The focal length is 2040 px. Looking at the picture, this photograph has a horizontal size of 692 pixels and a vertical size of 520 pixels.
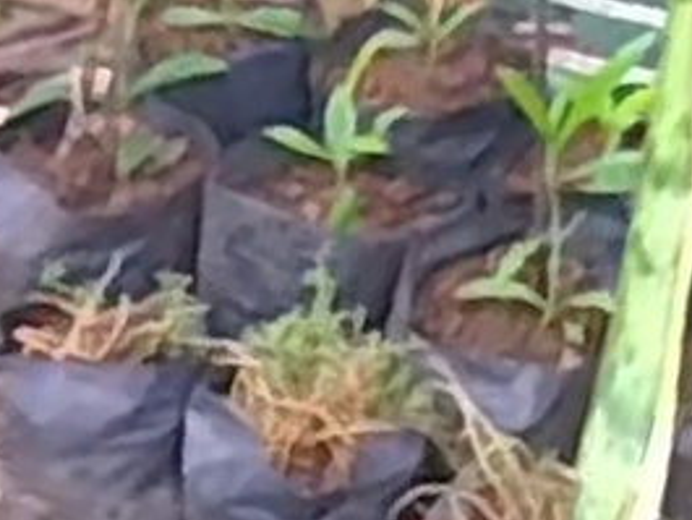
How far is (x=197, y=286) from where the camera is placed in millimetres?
1237

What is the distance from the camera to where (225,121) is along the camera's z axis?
1.311 m

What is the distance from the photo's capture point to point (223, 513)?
1112 mm

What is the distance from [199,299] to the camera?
1233 mm

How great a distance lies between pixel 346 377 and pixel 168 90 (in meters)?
0.290

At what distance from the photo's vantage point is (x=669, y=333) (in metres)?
0.526

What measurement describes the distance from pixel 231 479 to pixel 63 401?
0.112 metres

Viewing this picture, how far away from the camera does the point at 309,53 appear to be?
1335 mm

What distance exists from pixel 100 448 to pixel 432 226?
0.235 m

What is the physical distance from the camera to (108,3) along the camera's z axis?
1.222 m

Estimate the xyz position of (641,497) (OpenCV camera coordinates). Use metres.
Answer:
(0.076, 0.061, 0.522)

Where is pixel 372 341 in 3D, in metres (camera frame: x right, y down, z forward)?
(0.015, 0.044, 1.121)

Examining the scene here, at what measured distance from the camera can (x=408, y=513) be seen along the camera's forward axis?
1091mm

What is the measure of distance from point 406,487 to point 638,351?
1.888 feet

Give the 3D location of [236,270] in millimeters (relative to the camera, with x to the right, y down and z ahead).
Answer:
(-64, 6, 1222)

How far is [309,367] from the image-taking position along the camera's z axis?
1120 mm
